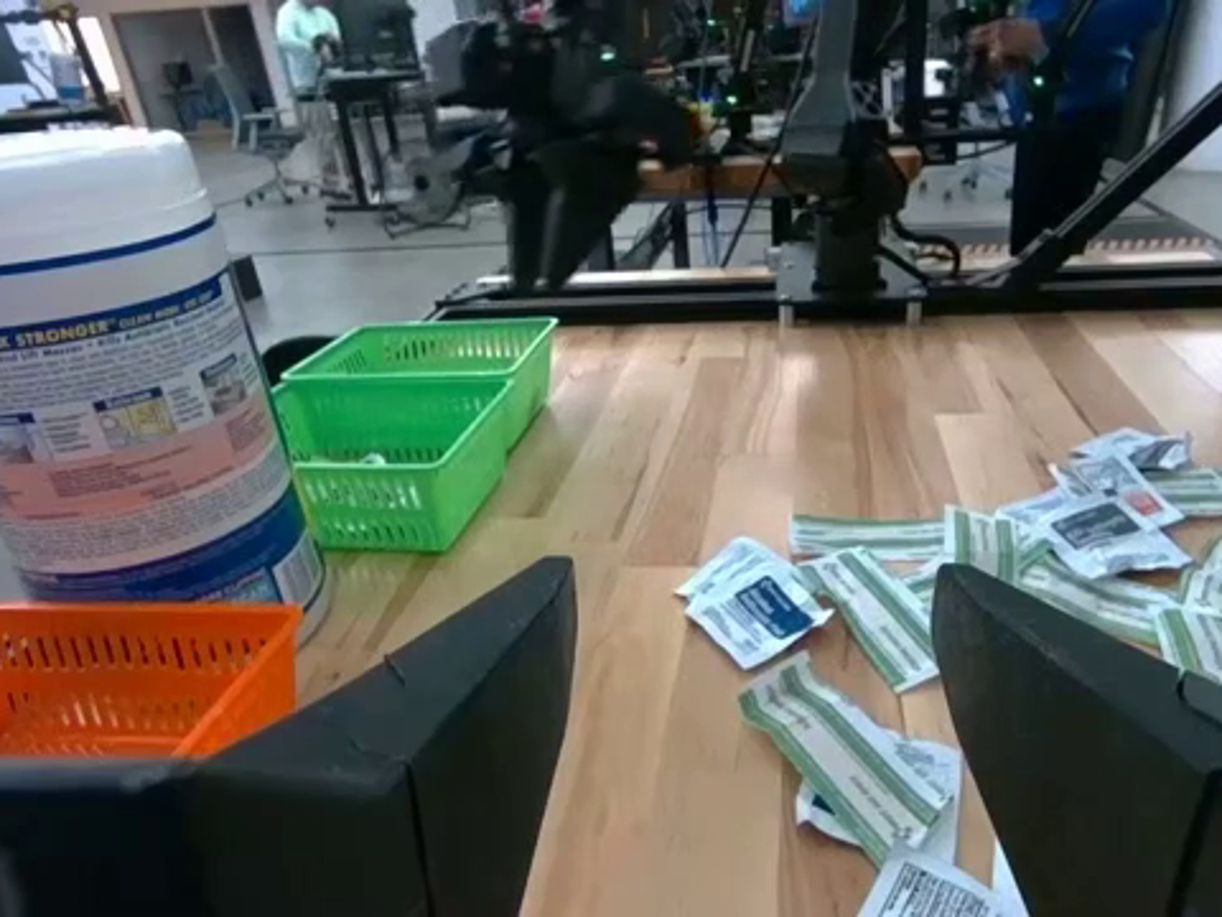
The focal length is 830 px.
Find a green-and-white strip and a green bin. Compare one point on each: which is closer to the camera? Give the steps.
Green-and-white strip: at (823, 729), depth ≈ 30.3 cm
Green bin: at (398, 436), depth ≈ 52.5 cm
Depths: 30.3 < 52.5
Answer: green-and-white strip
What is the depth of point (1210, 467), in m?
0.461
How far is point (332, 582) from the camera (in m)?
0.418
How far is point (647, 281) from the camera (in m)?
0.856
